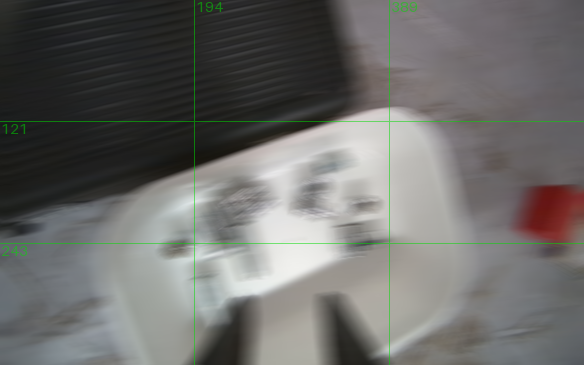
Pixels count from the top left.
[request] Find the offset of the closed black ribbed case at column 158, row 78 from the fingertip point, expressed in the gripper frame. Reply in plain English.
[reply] 3.1 inches left, 3.5 inches up and 3.0 inches forward, gripper frame.
